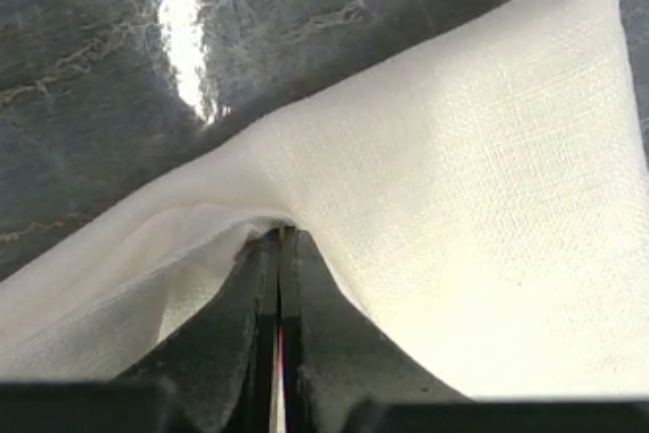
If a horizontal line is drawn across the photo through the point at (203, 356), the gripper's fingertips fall above it.
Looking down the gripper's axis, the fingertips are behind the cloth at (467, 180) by 0.7in.
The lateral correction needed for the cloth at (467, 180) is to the right.
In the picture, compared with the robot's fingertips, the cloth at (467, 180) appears higher.
